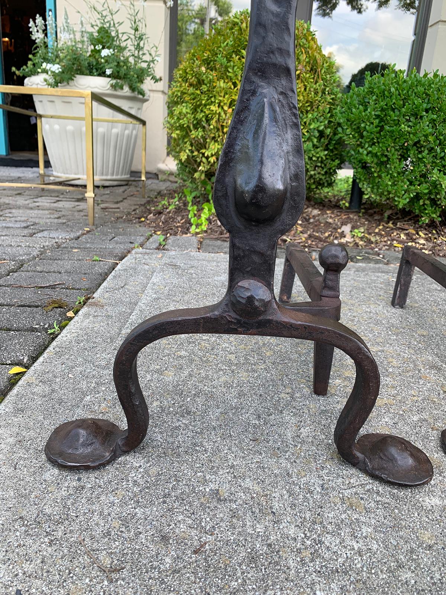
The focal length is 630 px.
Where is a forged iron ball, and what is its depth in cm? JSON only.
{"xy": [250, 299], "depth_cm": 58.7}
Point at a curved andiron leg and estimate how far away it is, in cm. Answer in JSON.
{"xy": [223, 320], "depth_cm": 60.4}
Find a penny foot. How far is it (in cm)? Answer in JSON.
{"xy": [84, 444], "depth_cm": 64.7}
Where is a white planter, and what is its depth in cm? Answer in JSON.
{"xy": [74, 130], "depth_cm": 235.5}
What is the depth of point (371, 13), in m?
2.943
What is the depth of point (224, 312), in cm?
60.2
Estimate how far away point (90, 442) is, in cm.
64.8
